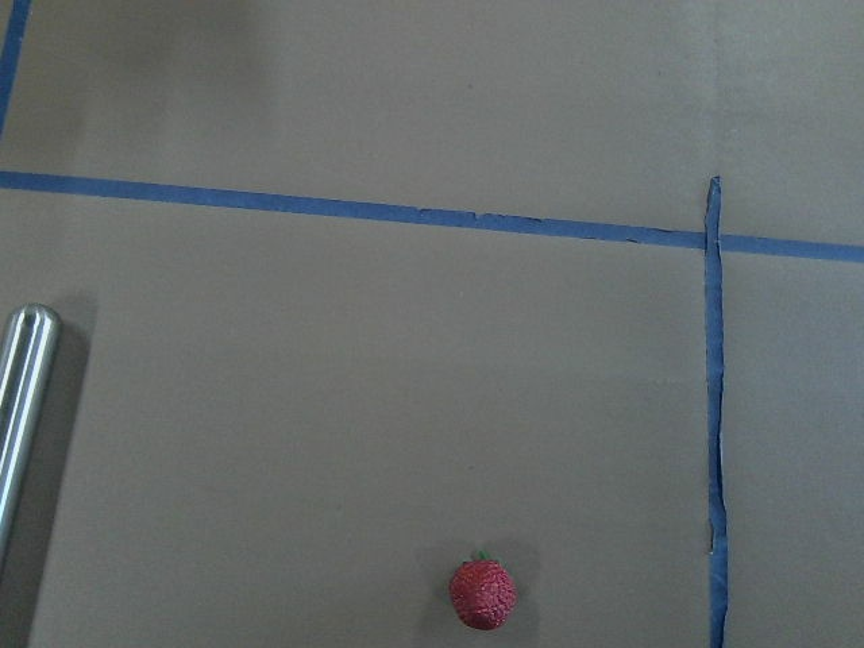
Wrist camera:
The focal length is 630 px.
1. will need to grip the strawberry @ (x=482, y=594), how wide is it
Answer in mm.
31 millimetres
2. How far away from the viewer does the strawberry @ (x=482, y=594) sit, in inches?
11.1 inches
